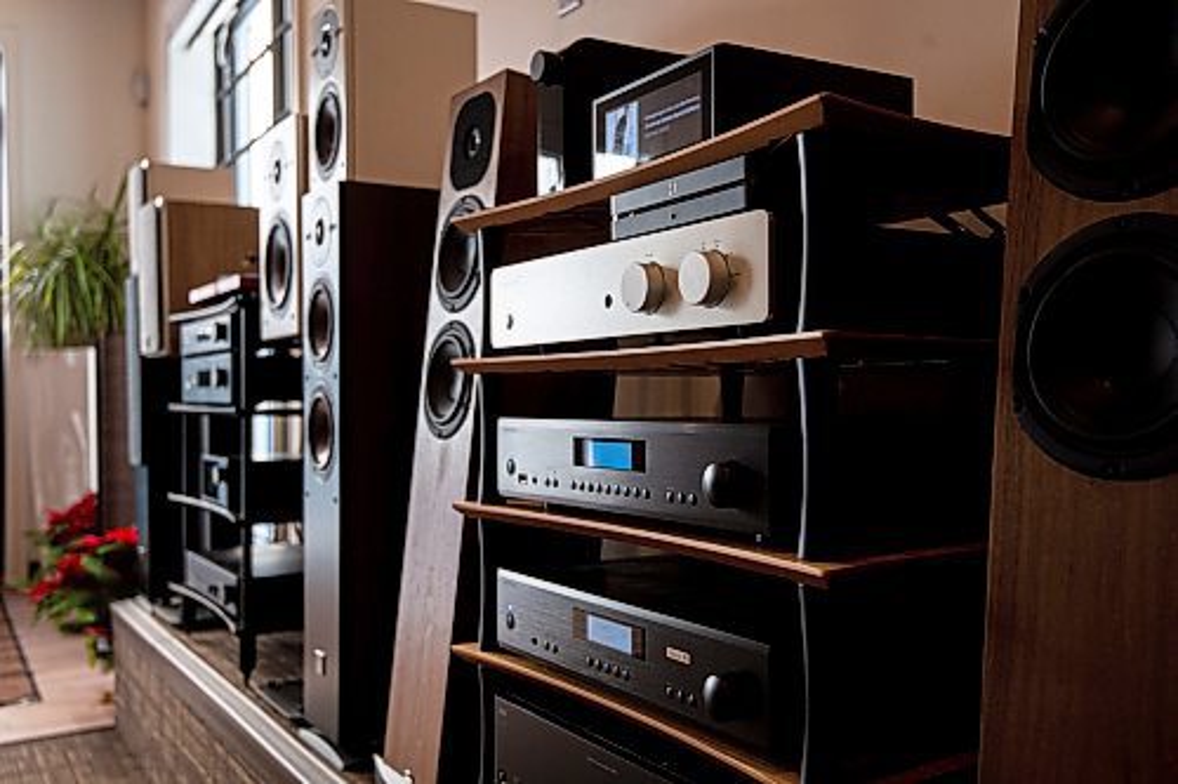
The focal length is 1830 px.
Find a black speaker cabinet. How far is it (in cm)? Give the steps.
Location: (359, 441)
Edge pixels: (345, 752), (368, 187)
Size in the image = √((368 - 345)² + (752 - 187)²) = 565 px
Physical size ≈ 101.0 cm
Depth = focal length · physical size / size in the image = 1830 · 101.0 / 565 = 327.1 cm
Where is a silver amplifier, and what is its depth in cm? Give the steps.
Location: (639, 286)
Edge pixels: (491, 311), (771, 262)
Size in the image = √((771 - 491)² + (311 - 262)²) = 284 px
Physical size ≈ 34.7 cm
Depth = focal length · physical size / size in the image = 1830 · 34.7 / 284 = 223.6 cm
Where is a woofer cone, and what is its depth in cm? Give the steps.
Location: (448, 380)
Edge pixels: (441, 436), (453, 321)
Size in the image = √((453 - 441)² + (436 - 321)²) = 116 px
Physical size ≈ 18.8 cm
Depth = focal length · physical size / size in the image = 1830 · 18.8 / 116 = 296.6 cm
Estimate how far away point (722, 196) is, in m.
2.167
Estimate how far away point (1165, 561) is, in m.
1.779
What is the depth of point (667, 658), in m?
2.237
